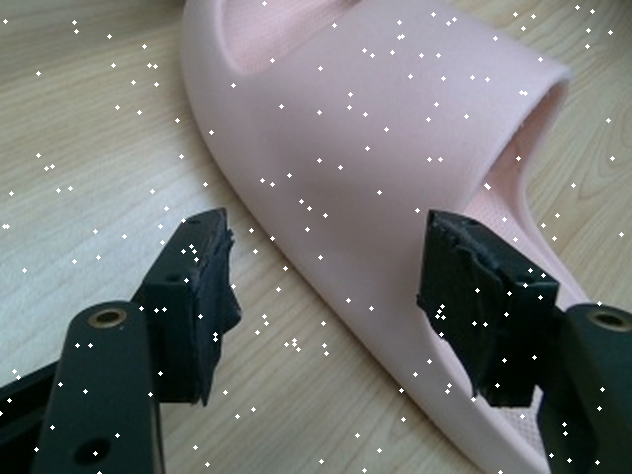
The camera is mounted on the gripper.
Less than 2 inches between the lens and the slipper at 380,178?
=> No
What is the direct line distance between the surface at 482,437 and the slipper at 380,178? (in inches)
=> 4.0 inches
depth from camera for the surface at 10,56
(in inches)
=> 5.9 inches
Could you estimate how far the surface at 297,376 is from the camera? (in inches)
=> 6.1 inches
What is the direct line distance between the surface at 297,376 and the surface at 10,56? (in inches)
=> 6.2 inches
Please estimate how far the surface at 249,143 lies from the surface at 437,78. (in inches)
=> 2.5 inches
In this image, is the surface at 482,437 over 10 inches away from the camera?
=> No
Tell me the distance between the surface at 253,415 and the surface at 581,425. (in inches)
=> 4.1 inches
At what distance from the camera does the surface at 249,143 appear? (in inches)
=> 5.9 inches
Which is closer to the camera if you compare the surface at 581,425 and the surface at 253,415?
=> The surface at 581,425
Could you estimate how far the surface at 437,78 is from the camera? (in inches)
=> 5.1 inches
